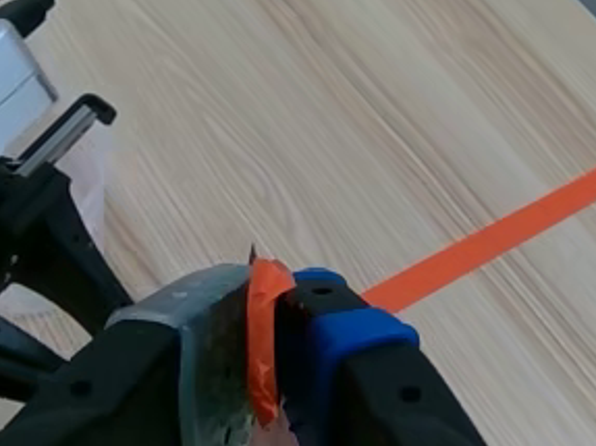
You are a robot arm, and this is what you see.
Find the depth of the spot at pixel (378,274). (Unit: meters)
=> Its depth is about 0.465 m.
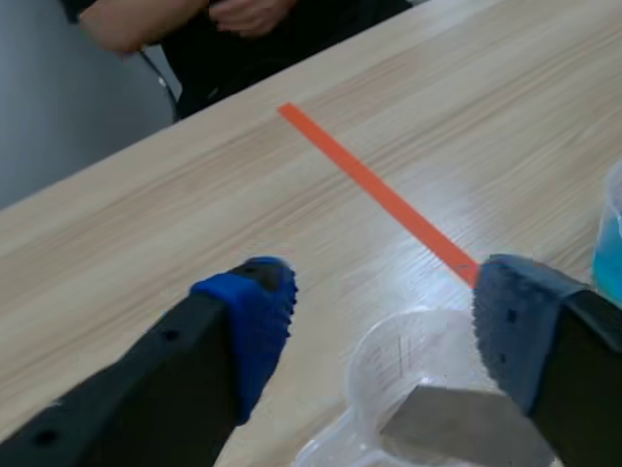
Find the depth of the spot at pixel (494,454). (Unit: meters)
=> Its depth is about 0.248 m.
